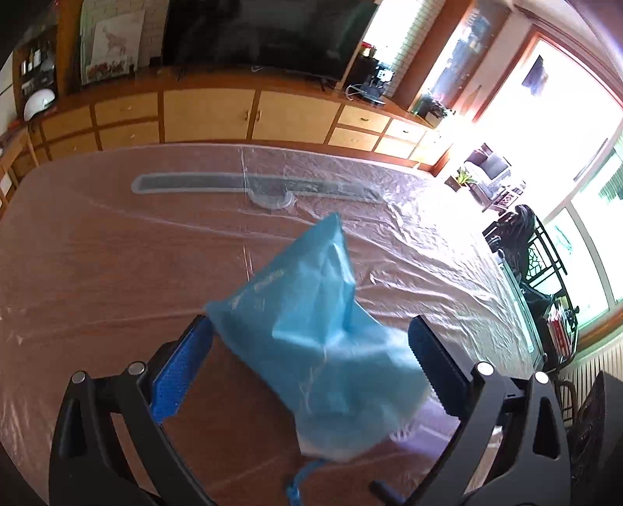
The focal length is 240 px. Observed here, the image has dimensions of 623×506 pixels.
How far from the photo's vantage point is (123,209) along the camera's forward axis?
0.159 m

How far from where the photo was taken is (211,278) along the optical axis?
158 mm

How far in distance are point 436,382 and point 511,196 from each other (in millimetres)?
3260

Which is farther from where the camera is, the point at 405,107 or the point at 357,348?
the point at 405,107

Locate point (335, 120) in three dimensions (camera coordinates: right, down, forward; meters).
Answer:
(0.186, -0.952, 1.511)

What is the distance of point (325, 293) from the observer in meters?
0.111

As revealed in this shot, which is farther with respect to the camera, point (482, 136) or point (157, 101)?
point (482, 136)

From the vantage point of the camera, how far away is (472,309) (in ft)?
0.747

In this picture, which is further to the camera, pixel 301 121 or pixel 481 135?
pixel 481 135

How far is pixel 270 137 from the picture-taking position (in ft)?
4.826

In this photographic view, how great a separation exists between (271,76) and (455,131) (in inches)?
72.65

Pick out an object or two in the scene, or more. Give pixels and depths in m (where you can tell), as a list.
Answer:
- wooden cabinets (210,113): 1.156 m
- table (97,273)
- blue plastic bag (315,350): 0.096 m

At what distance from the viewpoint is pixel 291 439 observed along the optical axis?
0.115 meters

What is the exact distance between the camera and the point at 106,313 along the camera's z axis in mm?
115

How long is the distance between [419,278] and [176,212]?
0.766ft

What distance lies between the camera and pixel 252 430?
11.2 cm

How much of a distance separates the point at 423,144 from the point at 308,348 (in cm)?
241.9

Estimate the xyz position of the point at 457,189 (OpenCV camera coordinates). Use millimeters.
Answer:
(1496, -666, 2041)
